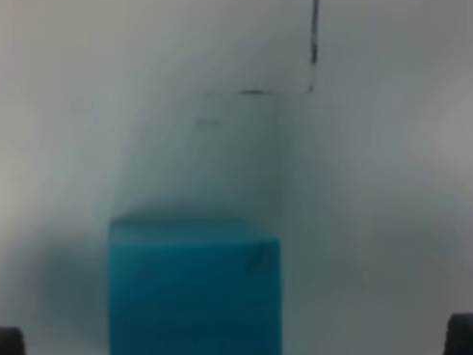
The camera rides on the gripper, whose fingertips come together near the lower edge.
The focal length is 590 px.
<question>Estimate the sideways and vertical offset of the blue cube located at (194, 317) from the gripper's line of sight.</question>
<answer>Left by 0.5 centimeters, up by 0.3 centimeters.</answer>
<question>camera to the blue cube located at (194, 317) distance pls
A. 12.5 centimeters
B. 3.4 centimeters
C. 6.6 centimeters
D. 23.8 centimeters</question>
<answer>A</answer>
